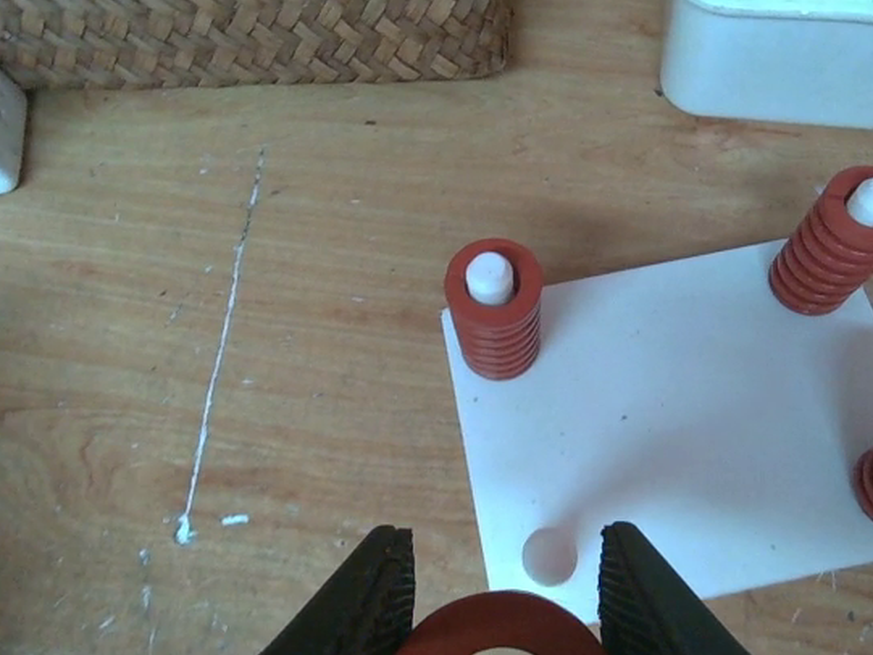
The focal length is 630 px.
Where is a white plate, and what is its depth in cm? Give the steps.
Location: (686, 415)
Opposite edges: (670, 262), (738, 591)
Size in the image = √((738 − 670)² + (591 − 262)²) = 336 px
Actual size ≈ 11.9 cm
Distance = focal length × actual size ÷ size in the image = 630 × 11.9 ÷ 336 = 22.3 cm
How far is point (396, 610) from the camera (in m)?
0.081
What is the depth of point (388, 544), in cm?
8.3
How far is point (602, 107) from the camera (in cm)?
29.4
